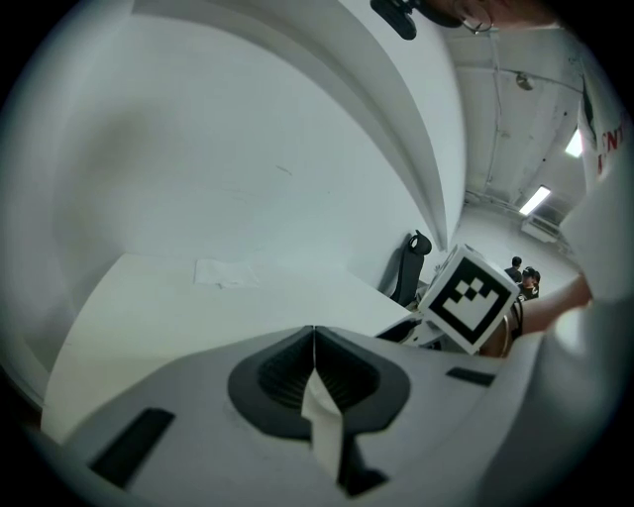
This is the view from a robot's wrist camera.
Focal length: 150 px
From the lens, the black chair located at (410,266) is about 1.066 metres away.
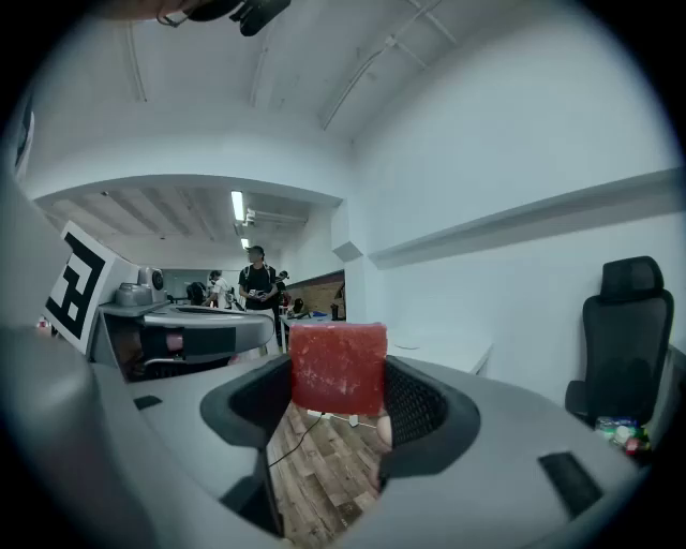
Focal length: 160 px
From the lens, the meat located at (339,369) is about 0.098 metres away.
